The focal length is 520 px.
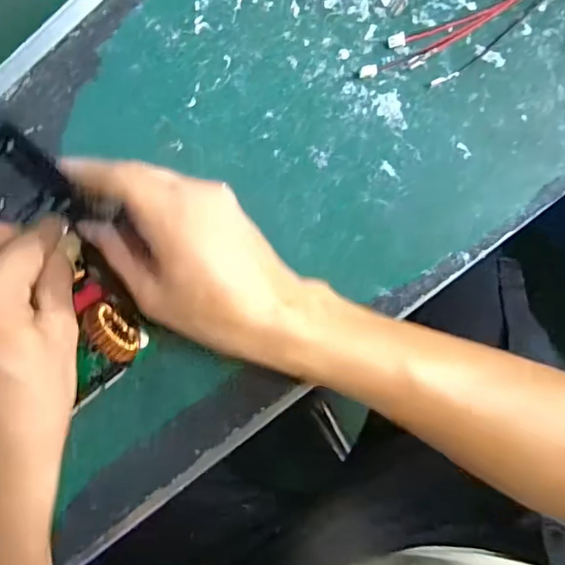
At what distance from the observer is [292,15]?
1.007ft

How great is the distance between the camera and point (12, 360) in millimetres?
224

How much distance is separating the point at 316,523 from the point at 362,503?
0.346 ft

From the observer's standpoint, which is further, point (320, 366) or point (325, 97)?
point (325, 97)

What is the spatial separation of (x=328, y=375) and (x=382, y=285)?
7.8 centimetres

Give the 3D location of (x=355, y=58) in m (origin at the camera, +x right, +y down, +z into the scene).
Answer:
(0.042, -0.137, 0.311)

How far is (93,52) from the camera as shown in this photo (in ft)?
1.014

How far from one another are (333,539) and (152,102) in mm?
1013

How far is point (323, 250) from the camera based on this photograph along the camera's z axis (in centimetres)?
32.3

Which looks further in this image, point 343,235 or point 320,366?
point 343,235

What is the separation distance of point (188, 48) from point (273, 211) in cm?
11.5

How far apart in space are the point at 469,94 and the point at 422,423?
19.0cm

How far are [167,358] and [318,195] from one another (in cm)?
14.4

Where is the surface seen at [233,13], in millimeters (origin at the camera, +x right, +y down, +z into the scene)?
(-31, -166, 306)

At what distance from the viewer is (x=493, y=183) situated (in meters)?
0.322

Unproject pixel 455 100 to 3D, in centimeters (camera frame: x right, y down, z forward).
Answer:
(10.0, -10.9, 31.3)

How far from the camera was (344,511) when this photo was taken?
1.106 m

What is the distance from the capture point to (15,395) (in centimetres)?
22.8

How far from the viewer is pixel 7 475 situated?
0.238 meters

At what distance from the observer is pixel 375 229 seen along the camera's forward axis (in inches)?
12.72
